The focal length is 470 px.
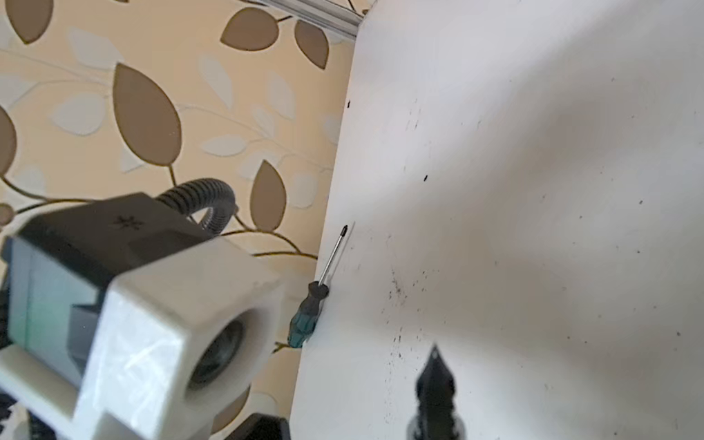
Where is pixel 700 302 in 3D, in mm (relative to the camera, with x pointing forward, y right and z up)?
(155, 132, -29)

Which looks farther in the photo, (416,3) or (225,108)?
(225,108)

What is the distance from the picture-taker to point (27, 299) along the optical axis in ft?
0.326

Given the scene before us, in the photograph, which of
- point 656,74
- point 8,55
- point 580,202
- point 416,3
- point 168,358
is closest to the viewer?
point 168,358

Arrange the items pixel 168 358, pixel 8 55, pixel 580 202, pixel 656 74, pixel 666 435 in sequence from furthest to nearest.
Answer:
pixel 8 55 → pixel 580 202 → pixel 656 74 → pixel 666 435 → pixel 168 358

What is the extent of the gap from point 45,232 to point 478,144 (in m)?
0.293

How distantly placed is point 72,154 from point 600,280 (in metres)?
0.738

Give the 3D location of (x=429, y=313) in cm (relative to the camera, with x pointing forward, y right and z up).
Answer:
(36.0, 6.4, -6.9)

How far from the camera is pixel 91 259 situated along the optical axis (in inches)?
3.60

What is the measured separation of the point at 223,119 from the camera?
2.629 ft

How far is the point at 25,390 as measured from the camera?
0.342 feet

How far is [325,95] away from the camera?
0.858 metres

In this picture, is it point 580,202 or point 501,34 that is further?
point 501,34

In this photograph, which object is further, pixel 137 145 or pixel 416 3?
pixel 137 145

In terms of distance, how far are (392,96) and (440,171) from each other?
0.194m

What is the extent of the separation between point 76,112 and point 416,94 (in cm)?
52.2

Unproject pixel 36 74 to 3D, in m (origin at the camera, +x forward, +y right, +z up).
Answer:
(0.733, -0.424, 0.190)

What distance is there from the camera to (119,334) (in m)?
0.090

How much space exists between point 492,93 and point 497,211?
9.2 centimetres

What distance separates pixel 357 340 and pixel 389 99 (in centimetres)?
26.9

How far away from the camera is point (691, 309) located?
0.158 metres

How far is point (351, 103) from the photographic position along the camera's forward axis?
74.0 cm

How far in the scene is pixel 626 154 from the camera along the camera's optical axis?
0.662ft
